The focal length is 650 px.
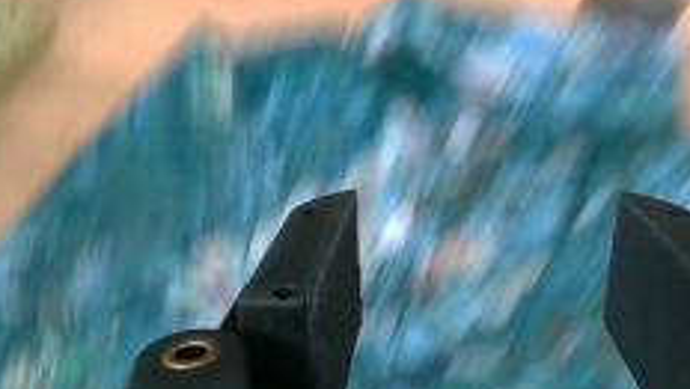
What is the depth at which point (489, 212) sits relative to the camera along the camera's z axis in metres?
0.262

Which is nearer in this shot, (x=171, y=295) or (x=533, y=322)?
(x=533, y=322)

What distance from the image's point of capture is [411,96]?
0.305 m

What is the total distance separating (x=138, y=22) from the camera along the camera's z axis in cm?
43.2

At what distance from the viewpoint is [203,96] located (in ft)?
1.135

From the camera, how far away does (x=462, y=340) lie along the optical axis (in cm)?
24.1

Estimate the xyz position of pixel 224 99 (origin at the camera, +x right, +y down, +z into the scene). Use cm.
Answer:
(-6.0, -4.8, 34.2)

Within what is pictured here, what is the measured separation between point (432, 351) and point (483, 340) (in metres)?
0.020

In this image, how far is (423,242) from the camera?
0.879 feet

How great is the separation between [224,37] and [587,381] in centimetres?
28.3

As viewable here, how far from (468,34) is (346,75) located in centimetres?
6.3

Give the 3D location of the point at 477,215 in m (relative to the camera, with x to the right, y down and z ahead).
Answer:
(0.055, 0.009, 0.264)

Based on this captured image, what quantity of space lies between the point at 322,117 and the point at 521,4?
11.5 cm

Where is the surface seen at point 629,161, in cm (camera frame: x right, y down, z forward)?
(11.3, -1.3, 24.6)

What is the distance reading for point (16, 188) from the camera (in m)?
0.388

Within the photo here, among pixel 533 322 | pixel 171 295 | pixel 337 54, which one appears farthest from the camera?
pixel 337 54

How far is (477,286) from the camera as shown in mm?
249

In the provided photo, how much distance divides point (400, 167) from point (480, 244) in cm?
5.5

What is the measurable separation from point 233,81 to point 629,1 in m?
0.202

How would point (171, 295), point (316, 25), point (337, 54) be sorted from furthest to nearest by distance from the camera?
point (316, 25), point (337, 54), point (171, 295)

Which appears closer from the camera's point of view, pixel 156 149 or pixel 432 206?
pixel 432 206

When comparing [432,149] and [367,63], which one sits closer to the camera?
[432,149]

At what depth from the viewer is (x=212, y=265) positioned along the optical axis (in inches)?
12.04
